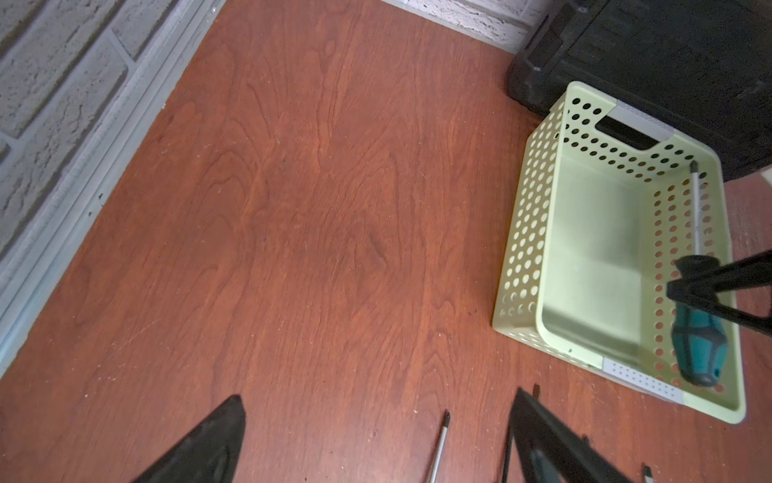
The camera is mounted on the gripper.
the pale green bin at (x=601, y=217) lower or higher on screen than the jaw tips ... higher
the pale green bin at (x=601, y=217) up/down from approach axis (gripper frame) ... down: 46 mm
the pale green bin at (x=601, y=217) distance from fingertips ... 432 mm
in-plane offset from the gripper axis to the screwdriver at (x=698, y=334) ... right: 269 mm, down: 74 mm
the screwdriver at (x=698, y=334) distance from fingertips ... 299 mm
